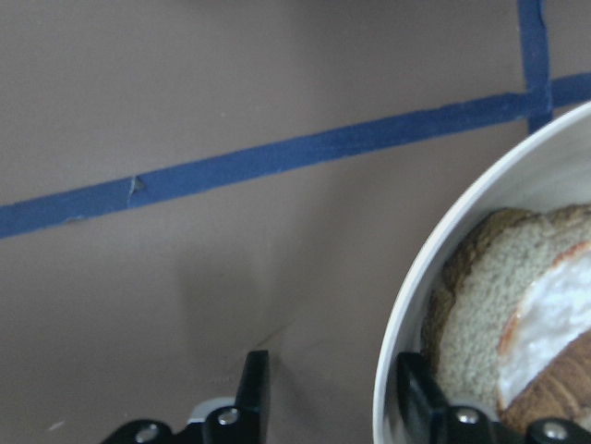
### Depth of point (x=186, y=133) from the viewer? Tell me briefly.
That's 5.4 in.

### What is the distance between the camera and point (x=273, y=212)? Tell me briefly.
Roughly 5.8 in from the viewpoint.

### What's the z-distance of point (x=355, y=91) from the camera? Tell me briefly.
The camera is 5.6 in from point (x=355, y=91).

### what is distance of point (x=143, y=373) to the camera
Tell me briefly.
About 6.0 in from the camera.

### Depth of point (x=123, y=86) from the viewer? Tell me briefly.
Close to 5.2 in.

